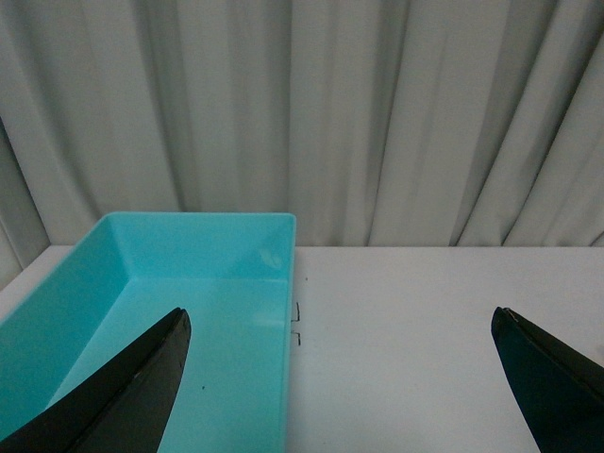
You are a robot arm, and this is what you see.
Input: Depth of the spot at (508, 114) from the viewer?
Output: 19 inches
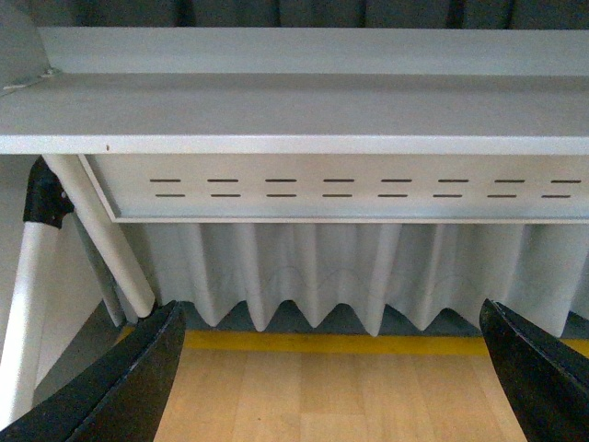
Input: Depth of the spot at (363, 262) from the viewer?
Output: 30 inches
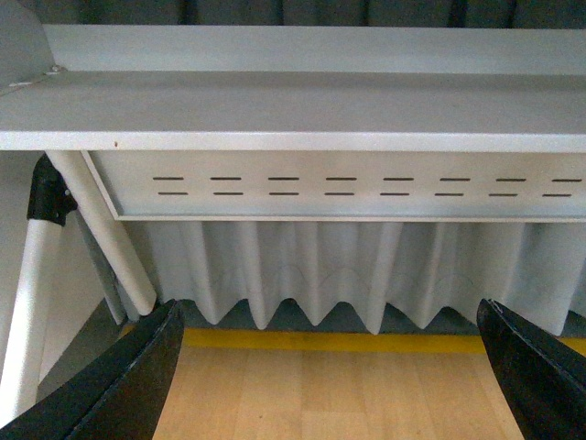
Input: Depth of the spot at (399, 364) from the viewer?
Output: 29 inches
